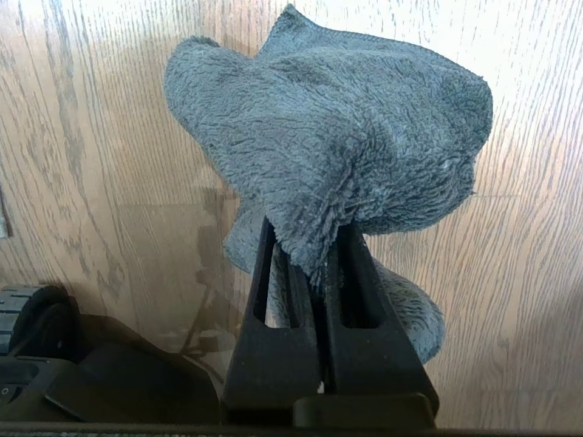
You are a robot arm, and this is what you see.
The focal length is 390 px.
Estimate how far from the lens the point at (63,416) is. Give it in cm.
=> Depth: 31.9 cm.
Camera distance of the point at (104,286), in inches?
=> 20.6 in or so.
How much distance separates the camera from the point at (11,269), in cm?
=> Maybe 51.3 cm.
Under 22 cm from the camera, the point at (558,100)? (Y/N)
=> N
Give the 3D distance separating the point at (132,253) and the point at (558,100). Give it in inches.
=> I'd say 21.5 in.
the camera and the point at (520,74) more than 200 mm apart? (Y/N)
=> Y
